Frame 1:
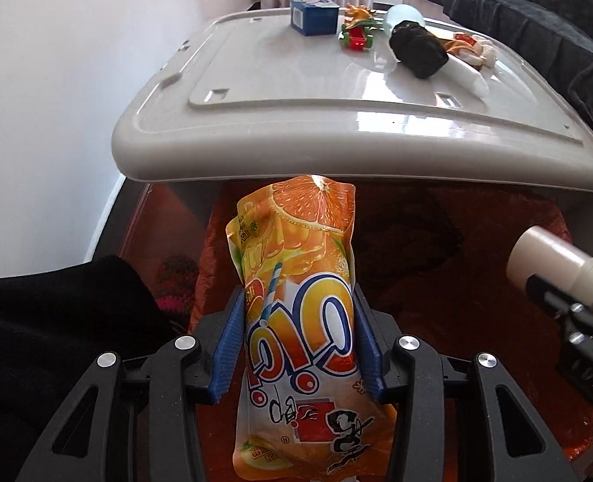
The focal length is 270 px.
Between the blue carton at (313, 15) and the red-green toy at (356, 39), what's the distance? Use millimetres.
71

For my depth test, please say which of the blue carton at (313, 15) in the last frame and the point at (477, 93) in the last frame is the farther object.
blue carton at (313, 15) in the last frame

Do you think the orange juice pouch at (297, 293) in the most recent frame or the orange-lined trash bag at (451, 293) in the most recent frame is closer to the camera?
orange juice pouch

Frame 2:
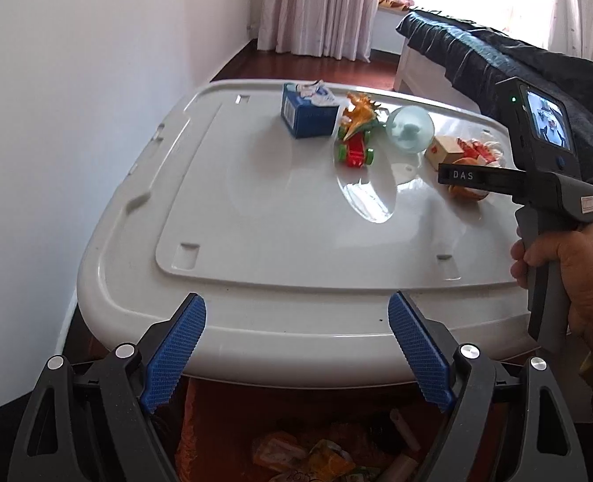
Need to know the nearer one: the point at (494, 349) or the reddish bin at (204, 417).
point at (494, 349)

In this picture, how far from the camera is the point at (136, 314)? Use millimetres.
169

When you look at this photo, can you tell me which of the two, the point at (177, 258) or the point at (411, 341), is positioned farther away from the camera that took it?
point at (177, 258)

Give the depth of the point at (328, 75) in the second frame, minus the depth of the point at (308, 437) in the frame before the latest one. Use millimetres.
1315

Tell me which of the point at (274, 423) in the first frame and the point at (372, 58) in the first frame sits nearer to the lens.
point at (274, 423) in the first frame

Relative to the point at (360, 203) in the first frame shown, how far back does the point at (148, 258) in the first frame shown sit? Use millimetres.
278

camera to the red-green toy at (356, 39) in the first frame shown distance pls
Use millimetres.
280

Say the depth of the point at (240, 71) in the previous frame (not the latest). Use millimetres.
246

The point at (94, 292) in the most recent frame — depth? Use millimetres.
172

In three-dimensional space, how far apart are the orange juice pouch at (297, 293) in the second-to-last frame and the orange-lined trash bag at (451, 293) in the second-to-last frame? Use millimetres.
322

